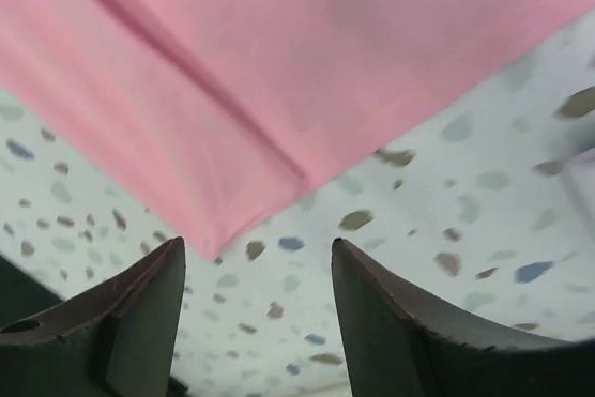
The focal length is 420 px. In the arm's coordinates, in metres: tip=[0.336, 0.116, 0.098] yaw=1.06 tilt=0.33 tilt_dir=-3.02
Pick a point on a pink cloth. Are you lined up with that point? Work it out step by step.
Pink cloth: pixel (225, 70)
Going straight down, the gripper lands at: (291, 135)
Offset right in the picture ≈ -0.034 m
Offset up in the picture ≈ 0.032 m
Picture right, in the arm's axes = (cos(yaw), sin(yaw)) = (cos(1.06), sin(1.06)) = (0.489, 0.872)
Picture up, in the arm's axes = (-sin(yaw), cos(yaw)) = (-0.872, 0.489)
Move = offset right × picture right + offset up × picture up = -0.034 × (0.489, 0.872) + 0.032 × (-0.872, 0.489) = (-0.045, -0.014) m
Goal = tip + move = (0.336, 0.116) + (-0.045, -0.014) = (0.291, 0.102) m
Distance to move = √((-0.045)² + (-0.014)²) = 0.047 m
Lined up (within 0.02 m)? 0.047 ≥ 0.02, so no
